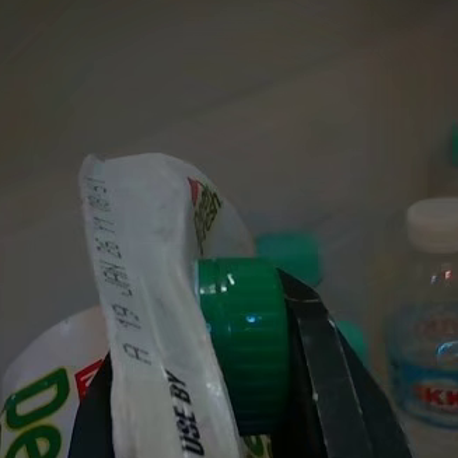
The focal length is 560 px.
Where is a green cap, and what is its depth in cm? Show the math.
Location: (241, 341)
Opposite edges: (236, 258), (263, 433)
Span in pixels = √((263 − 236)² + (433 − 258)²) = 177 px
Physical span ≈ 2.6 cm
Distance from the camera = focal length × physical span ÷ span in pixels = 560 × 2.6 ÷ 177 = 8.2 cm
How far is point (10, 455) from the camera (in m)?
0.111
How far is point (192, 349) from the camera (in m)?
0.069
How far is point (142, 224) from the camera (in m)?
0.086
